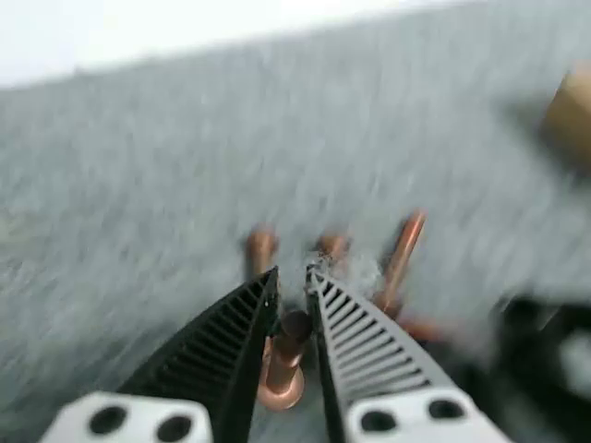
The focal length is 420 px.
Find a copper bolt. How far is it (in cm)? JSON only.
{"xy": [261, 244], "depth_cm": 25.6}
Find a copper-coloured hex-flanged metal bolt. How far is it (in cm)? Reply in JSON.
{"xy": [280, 391], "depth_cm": 19.8}
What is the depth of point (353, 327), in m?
0.104
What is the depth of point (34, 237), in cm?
27.2
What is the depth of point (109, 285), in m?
0.247
